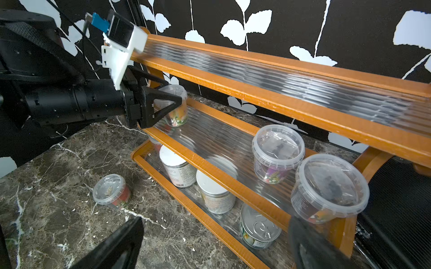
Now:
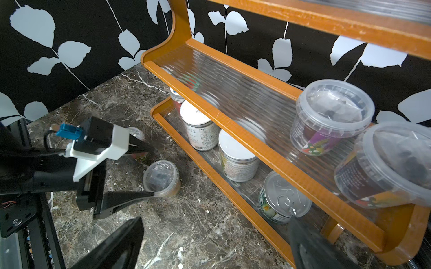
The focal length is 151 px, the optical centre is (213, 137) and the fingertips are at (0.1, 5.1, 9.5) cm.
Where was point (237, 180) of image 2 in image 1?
[218, 212]
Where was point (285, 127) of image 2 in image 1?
[250, 161]
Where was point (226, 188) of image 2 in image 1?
[209, 222]
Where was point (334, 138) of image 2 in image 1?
[281, 171]
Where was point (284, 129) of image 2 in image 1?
[252, 161]
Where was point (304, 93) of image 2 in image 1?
[256, 136]
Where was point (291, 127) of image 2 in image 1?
[254, 162]
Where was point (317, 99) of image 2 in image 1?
[266, 140]
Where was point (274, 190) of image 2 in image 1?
[250, 217]
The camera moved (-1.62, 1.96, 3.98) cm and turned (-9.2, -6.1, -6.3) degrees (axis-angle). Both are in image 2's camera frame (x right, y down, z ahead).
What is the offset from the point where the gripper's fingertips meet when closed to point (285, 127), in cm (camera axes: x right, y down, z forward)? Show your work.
In image 1: (250, 161)
Lens distortion: small
Without the rotation = (250, 161) rotated by (9.2, 6.1, 6.3) degrees = (265, 142)
Parallax in x = 265 - 285 = -20 px
Pixels from centre = 265 - 213 = 52 px
Depth = (focal length · move right - pixels from centre · move ahead) / parallax = (151 · (-1.62) - 52 · 3.98) / (-20) = (-244.62 - 206.96) / (-20) = -451.58 / (-20) = 22.6 cm
Right of the camera = (x - centre x) · depth / focal length = (285 - 213) · 22.6 / 151 = 10.8 cm
Down from the camera = (y - centre y) · depth / focal length = (127 - 137) · 22.6 / 151 = -1.5 cm
Offset = (right, down, depth) - fingertips = (10.8, -1.5, 22.6) - (0.1, 5.1, 9.5) = (10.7, -6.6, 13.1) cm
Would the fingertips close on that exact spot? no
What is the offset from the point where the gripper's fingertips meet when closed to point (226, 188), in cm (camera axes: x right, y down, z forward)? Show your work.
In image 1: (209, 222)
Lens distortion: small
Without the rotation = (209, 222) rotated by (9.2, 6.1, 6.3) degrees = (217, 192)
Parallax in x = 217 - 226 = -9 px, too small to triangulate
Depth by eye ≈ 31.8 cm
Right of the camera ≈ 2.8 cm
Down from the camera ≈ 9.9 cm
Offset = (right, down, depth) - fingertips = (2.8, 9.9, 31.8) - (0.1, 5.1, 9.5) = (2.7, 4.8, 22.3) cm
Would the fingertips close on that exact spot? no
